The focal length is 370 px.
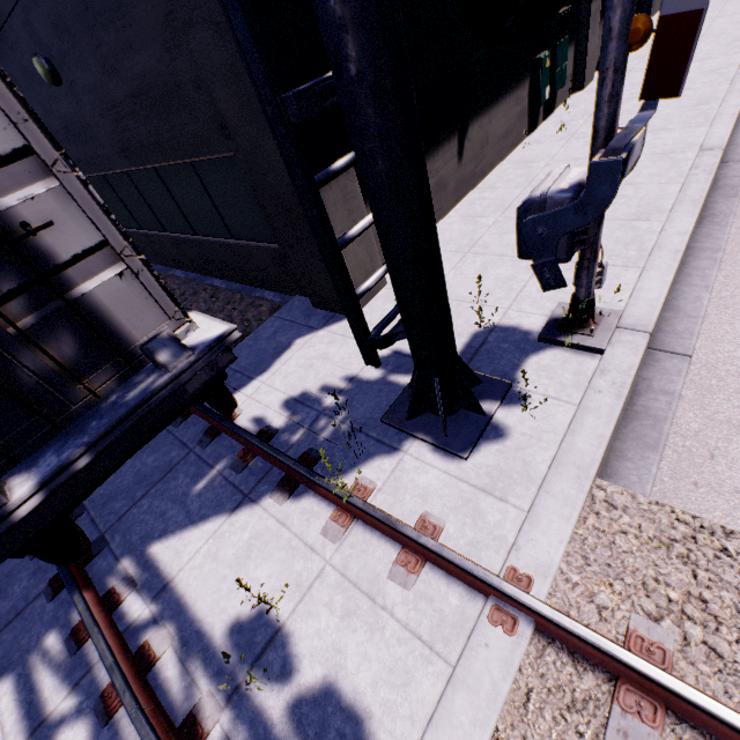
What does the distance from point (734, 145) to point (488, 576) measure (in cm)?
891

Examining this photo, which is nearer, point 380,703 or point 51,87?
point 380,703

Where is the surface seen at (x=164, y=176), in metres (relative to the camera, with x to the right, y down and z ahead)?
(-3.95, -3.73, 7.12)

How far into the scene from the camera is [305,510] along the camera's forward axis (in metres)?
3.68

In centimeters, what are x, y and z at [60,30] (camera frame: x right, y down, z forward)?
(-476, -523, 570)

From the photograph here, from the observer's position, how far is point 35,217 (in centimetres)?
273

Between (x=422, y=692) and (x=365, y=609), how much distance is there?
2.10ft

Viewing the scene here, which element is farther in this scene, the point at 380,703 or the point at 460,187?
the point at 460,187

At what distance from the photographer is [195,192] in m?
6.83

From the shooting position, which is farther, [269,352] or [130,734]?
[269,352]

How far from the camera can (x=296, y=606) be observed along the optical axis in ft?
10.1

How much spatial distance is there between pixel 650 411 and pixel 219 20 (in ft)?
18.6

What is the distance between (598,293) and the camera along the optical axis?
4684 mm

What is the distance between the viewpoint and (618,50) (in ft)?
8.42

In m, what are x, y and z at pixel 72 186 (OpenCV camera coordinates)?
(-2.28, -1.40, 2.84)

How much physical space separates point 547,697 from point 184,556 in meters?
3.27

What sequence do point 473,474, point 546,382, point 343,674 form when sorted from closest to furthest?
point 343,674, point 473,474, point 546,382

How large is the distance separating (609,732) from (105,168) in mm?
11546

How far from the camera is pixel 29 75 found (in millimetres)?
7395

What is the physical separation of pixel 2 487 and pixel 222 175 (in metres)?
5.11

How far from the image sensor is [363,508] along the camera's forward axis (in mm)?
3307

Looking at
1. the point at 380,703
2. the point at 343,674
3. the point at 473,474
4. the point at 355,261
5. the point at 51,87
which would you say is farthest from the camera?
the point at 51,87

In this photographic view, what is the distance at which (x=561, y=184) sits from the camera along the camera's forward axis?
10.9 ft
